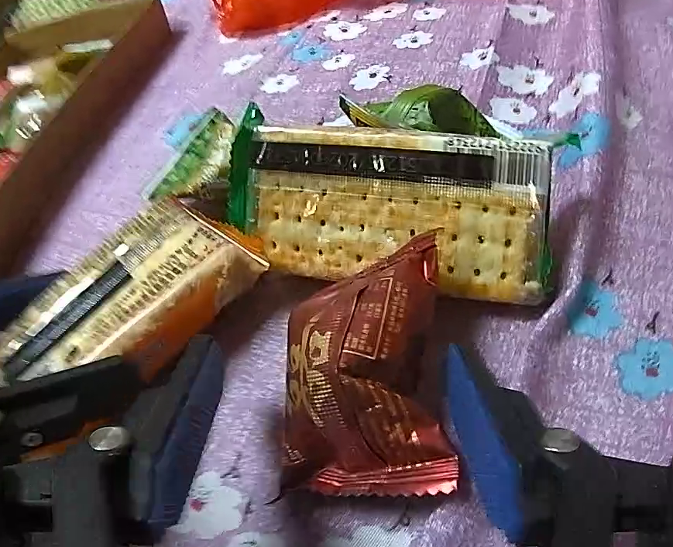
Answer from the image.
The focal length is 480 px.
Input: Tell me the distance between the camera and the spot at pixel [195, 177].
Output: 177 millimetres
Input: Tell me the distance between the camera and the spot at pixel [551, 391].
Output: 122 millimetres
Input: Tell me the distance between the camera and the spot at pixel [304, 333].
Output: 109 millimetres
Input: Tell me the distance between the camera and the spot at pixel [107, 107].
Output: 269 millimetres
Input: Tell me the distance between the camera and the spot at pixel [396, 376].
Output: 107 millimetres
